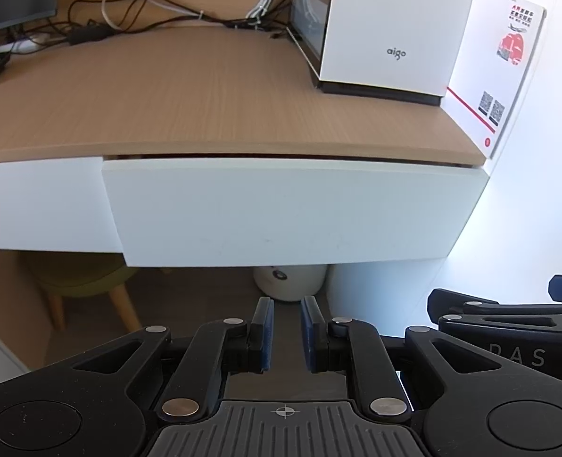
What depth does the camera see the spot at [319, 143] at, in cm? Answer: 35.1 cm
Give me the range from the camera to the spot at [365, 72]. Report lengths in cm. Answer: 42.9 cm
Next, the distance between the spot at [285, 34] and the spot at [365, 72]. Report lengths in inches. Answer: 14.3 in
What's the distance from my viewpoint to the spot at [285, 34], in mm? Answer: 697 mm
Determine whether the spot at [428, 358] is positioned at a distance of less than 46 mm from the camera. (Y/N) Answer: N
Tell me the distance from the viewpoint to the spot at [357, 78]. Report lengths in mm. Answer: 435 mm
